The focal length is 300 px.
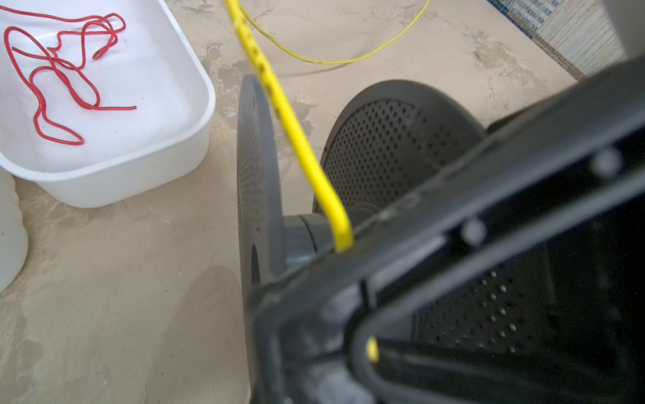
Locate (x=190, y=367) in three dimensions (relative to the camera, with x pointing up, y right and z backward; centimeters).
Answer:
(-11.6, -10.0, -21.1)

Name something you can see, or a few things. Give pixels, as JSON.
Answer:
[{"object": "cable", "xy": [286, 114]}]

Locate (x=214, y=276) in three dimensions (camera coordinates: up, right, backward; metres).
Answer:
(-0.060, -0.093, -0.246)

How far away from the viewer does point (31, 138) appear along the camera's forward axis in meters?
0.230

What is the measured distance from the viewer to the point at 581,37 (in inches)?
22.60

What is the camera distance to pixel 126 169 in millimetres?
215

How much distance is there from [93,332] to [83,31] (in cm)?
29.9

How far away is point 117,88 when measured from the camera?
0.302m

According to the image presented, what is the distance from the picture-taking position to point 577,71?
0.587 metres

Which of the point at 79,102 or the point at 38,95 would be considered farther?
the point at 79,102

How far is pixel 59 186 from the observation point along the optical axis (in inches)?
7.64

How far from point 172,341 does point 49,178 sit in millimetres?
137

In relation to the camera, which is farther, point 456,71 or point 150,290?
point 456,71

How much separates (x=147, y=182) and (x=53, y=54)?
18.8 cm

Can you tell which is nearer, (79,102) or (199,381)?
(199,381)

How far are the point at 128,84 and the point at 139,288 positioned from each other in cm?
20.9

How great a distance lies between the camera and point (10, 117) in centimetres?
21.6

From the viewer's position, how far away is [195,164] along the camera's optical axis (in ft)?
0.916
